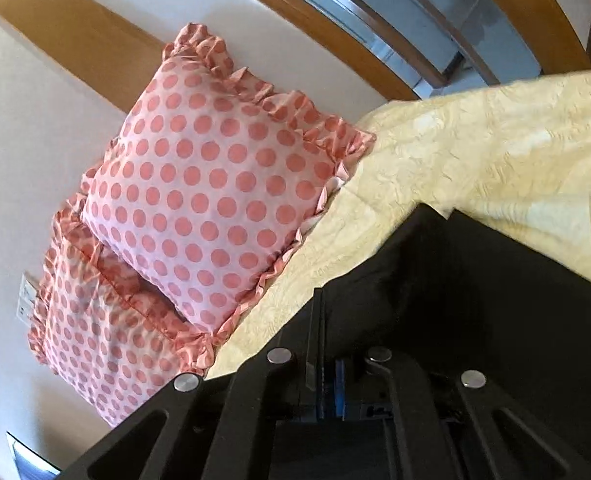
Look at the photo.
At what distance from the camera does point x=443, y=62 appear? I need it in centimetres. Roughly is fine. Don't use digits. One hundred ninety-four centimetres.
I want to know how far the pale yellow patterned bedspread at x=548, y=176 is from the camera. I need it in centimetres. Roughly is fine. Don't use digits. Twelve centimetres.
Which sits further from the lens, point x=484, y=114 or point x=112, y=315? Point x=112, y=315.
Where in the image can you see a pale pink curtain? Pale pink curtain not found.
